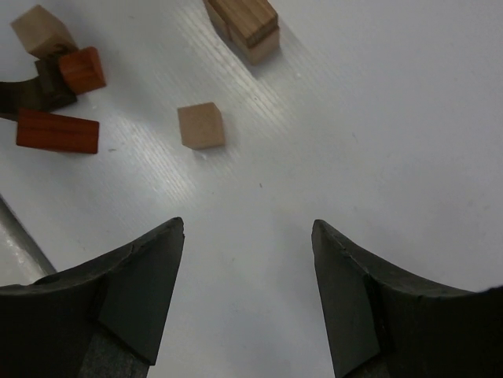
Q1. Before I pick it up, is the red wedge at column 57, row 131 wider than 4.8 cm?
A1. No

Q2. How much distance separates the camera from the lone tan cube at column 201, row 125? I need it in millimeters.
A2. 242 mm

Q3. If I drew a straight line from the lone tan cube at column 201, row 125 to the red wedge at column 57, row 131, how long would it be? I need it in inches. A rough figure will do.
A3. 5 in

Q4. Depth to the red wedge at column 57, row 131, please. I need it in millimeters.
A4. 256 mm

